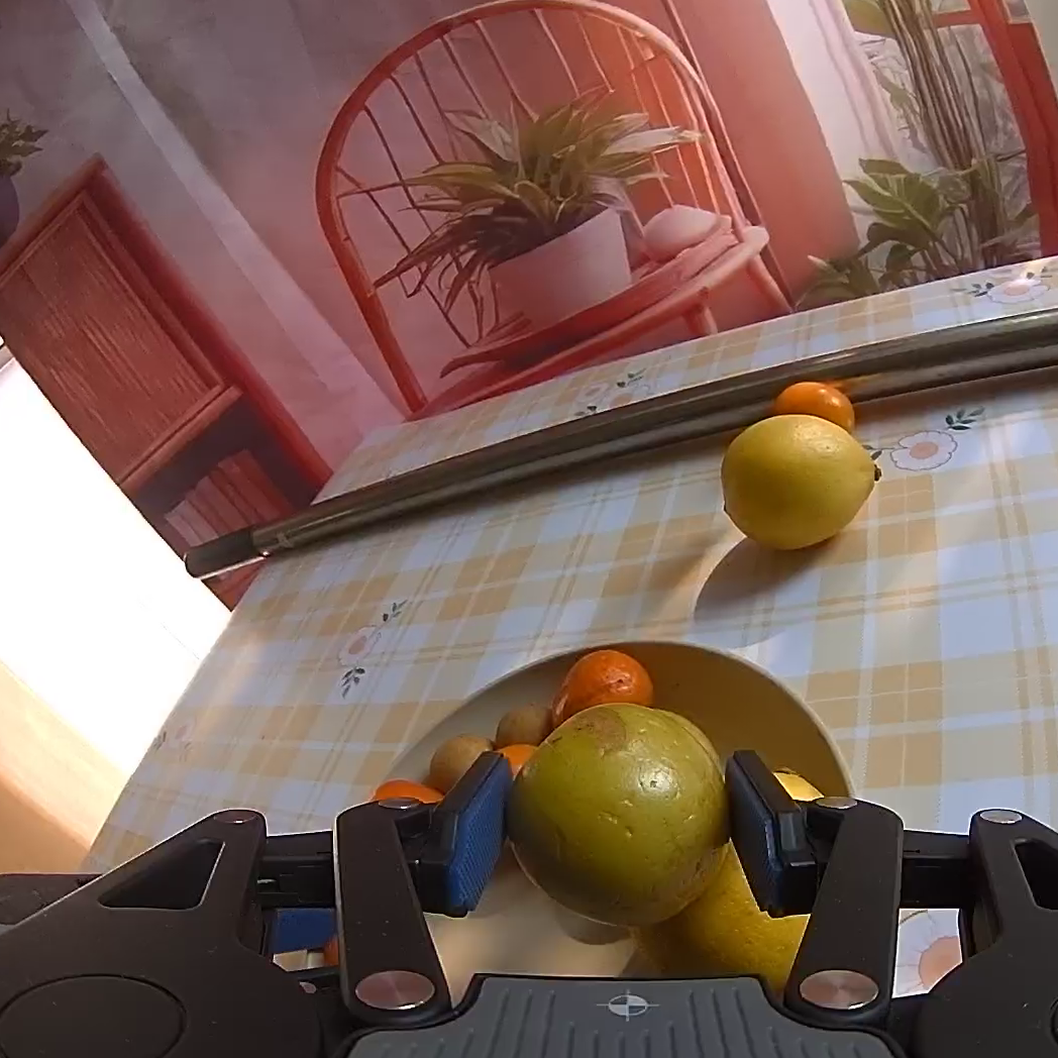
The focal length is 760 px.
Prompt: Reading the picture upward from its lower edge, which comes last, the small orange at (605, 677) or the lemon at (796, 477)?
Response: the lemon

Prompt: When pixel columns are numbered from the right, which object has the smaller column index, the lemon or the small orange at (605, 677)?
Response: the lemon

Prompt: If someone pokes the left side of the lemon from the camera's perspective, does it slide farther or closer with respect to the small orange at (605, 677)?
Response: farther

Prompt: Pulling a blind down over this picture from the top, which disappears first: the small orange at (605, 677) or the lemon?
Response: the lemon

